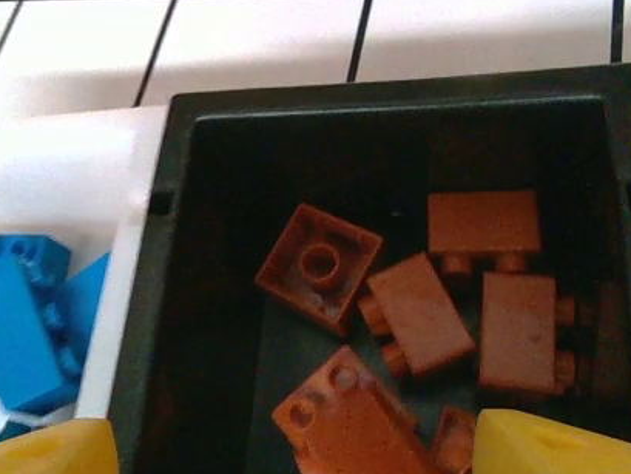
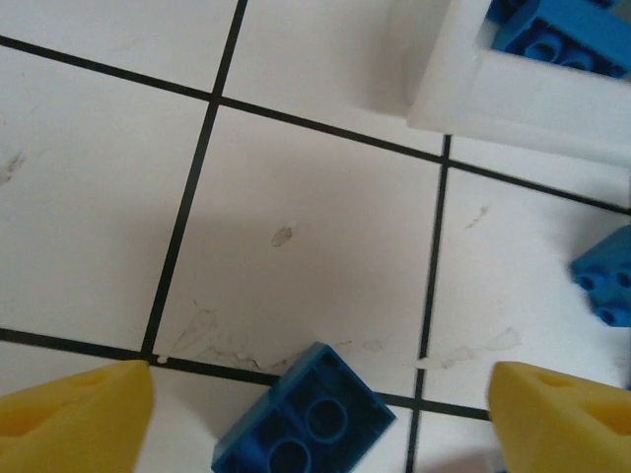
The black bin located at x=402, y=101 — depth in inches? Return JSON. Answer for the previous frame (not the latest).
{"value_in": 6.0}

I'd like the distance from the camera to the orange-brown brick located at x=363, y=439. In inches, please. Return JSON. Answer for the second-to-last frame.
{"value_in": 6.7}

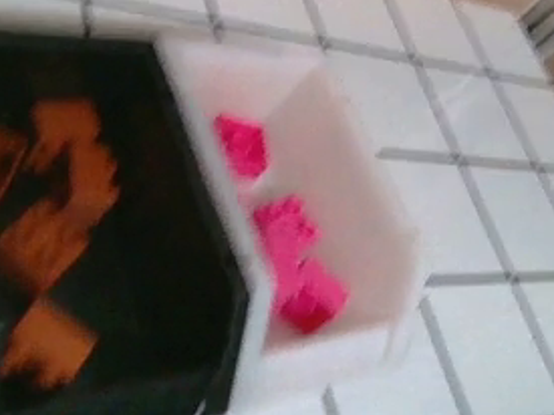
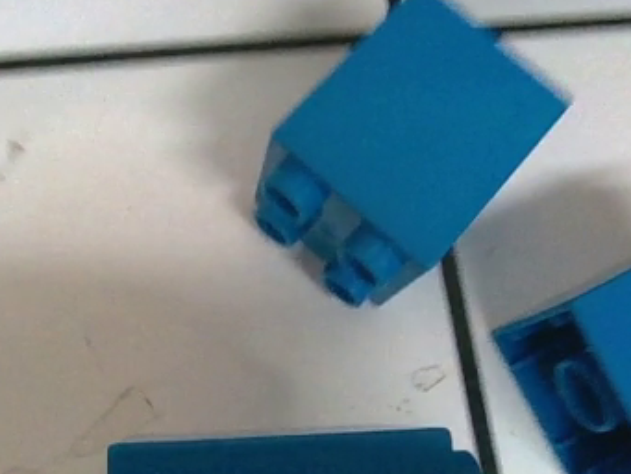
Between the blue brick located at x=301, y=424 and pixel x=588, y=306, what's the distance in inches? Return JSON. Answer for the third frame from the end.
{"value_in": 5.4}

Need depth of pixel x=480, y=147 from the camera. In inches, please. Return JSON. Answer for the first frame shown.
{"value_in": 6.4}

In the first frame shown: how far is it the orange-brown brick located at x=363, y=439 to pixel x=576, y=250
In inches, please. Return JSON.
{"value_in": 3.0}

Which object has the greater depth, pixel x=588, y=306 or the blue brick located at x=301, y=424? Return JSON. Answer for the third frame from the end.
{"value": "pixel x=588, y=306"}

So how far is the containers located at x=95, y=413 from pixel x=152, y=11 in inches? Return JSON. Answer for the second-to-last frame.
{"value_in": 11.6}

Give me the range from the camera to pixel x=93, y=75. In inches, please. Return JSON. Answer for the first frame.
{"value_in": 11.6}

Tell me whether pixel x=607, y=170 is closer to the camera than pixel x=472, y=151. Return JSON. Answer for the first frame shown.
{"value": true}

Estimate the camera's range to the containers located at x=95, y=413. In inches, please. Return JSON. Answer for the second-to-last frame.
{"value_in": 12.7}

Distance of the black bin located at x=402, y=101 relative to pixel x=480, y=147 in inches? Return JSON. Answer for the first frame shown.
{"value_in": 1.0}

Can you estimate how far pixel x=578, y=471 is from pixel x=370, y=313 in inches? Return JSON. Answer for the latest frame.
{"value_in": 1.8}

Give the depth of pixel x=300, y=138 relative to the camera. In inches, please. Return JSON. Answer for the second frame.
{"value_in": 6.2}

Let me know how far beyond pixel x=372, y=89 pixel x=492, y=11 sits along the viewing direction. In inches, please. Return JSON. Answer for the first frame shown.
{"value_in": 3.8}

